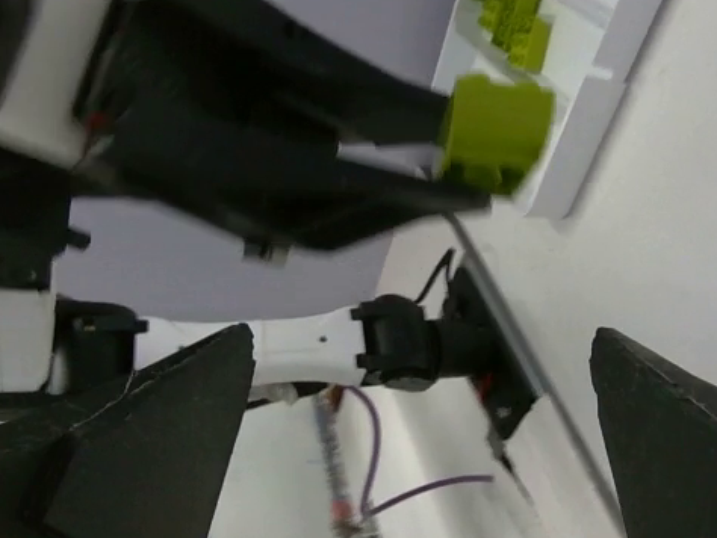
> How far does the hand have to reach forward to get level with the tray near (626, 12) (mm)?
about 331 millimeters
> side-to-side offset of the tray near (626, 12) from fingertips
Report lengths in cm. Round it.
14 centimeters right
